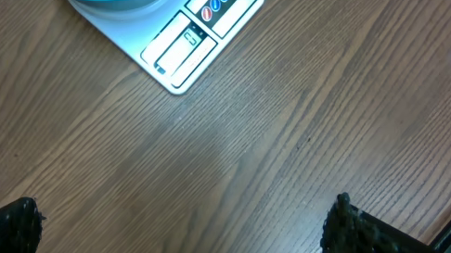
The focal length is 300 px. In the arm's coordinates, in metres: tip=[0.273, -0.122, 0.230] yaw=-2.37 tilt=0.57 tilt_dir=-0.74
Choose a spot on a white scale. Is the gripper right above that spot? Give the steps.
White scale: pixel (173, 33)
Going straight down, the gripper lands at: (194, 165)
Offset right in the image ≈ -0.023 m
Offset up in the image ≈ 0.141 m
Image right, in the arm's axes = (cos(yaw), sin(yaw)) = (cos(-2.37), sin(-2.37)) = (-0.717, -0.697)
Image up, in the arm's axes = (-sin(yaw), cos(yaw)) = (0.697, -0.717)
Move = offset right × image right + offset up × image up = -0.023 × (-0.717, -0.697) + 0.141 × (0.697, -0.717) = (0.115, -0.085) m
Goal = tip + move = (0.273, -0.122) + (0.115, -0.085) = (0.388, -0.207) m
Length of the move = √(0.115² + (-0.085)²) = 0.143 m
Lined up (within 0.02 m)? 0.143 ≥ 0.02, so no
